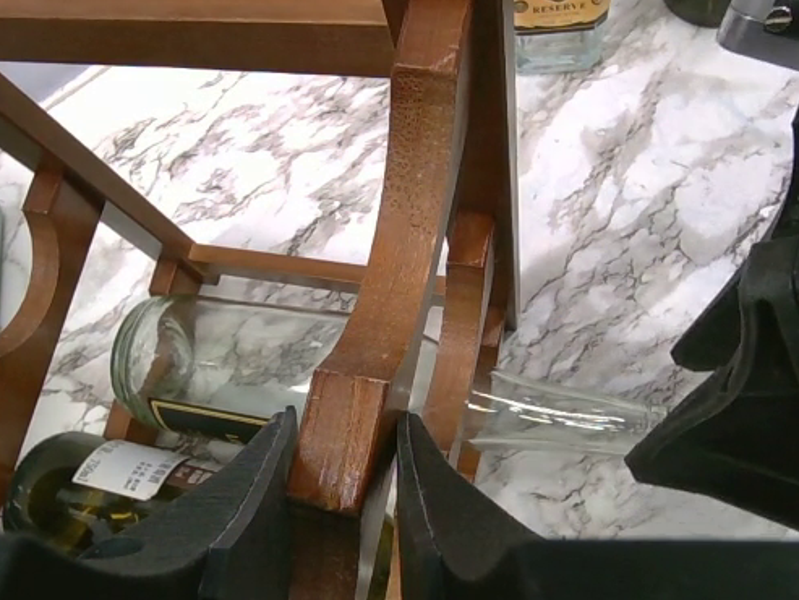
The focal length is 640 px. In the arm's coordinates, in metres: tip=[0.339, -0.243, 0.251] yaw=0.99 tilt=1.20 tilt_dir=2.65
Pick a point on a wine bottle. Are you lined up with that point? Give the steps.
Wine bottle: pixel (81, 487)
Spot straight below the gripper: (347, 428)
Error right in the picture ≈ -0.178 m
Error up in the picture ≈ 0.005 m (measured in the arm's xy plane; from this camera angle, the point appears below the landing spot)
Picture right, in the arm's axes = (cos(yaw), sin(yaw)) = (cos(0.99), sin(0.99)) = (0.549, 0.836)
Picture up, in the arm's axes = (-sin(yaw), cos(yaw)) = (-0.836, 0.549)
Move = error right × picture right + error up × picture up = -0.178 × (0.549, 0.836) + 0.005 × (-0.836, 0.549) = (-0.102, -0.146) m
Target = tip + move = (0.339, -0.243) + (-0.102, -0.146) = (0.237, -0.389) m
Distance to move = √((-0.102)² + (-0.146)²) = 0.178 m
Lined up (within 0.02 m)? 0.178 ≥ 0.02, so no
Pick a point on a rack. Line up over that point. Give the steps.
Rack: pixel (433, 33)
Spot straight below the gripper: (347, 428)
Error right in the picture ≈ 0.027 m
Error up in the picture ≈ 0.081 m
Picture right, in the arm's axes = (cos(yaw), sin(yaw)) = (cos(0.99), sin(0.99)) = (0.549, 0.836)
Picture up, in the arm's axes = (-sin(yaw), cos(yaw)) = (-0.836, 0.549)
Move = error right × picture right + error up × picture up = 0.027 × (0.549, 0.836) + 0.081 × (-0.836, 0.549) = (-0.053, 0.067) m
Target = tip + move = (0.339, -0.243) + (-0.053, 0.067) = (0.286, -0.176) m
Distance to move = √((-0.053)² + 0.067²) = 0.085 m
Lined up to begin with (within 0.02 m)? 0.085 ≥ 0.02, so no
